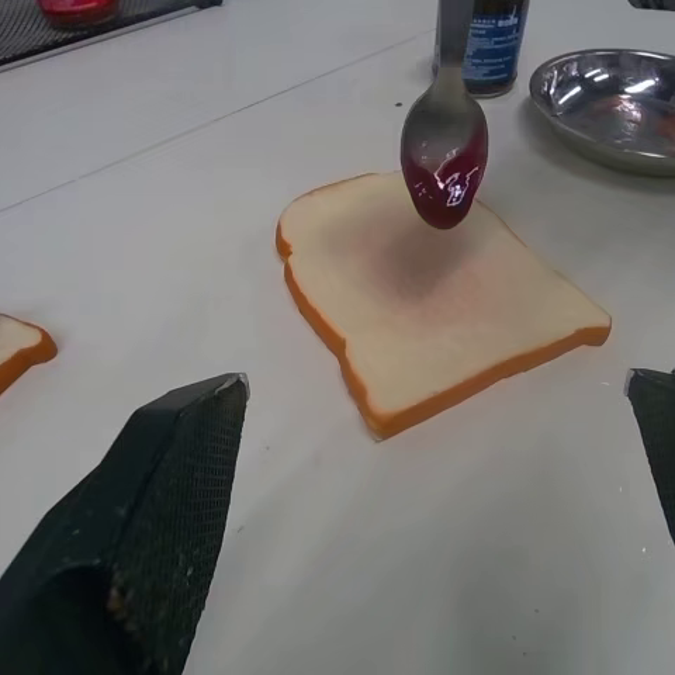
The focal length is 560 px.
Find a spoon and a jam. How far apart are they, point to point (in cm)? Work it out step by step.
Spoon: pixel (445, 127), depth ≈ 17.3 cm
Jam: pixel (76, 20), depth ≈ 41.6 cm
Difference across the image ≈ 31.4 cm
Depth difference = 41.6 - 17.3 = 24.3 cm
Total distance = √(difference across the image² + depth difference²) = √(31.4² + 24.3²) = 39.7 cm
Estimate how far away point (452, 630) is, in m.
0.15
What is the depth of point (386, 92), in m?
0.37
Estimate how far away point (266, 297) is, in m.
0.24
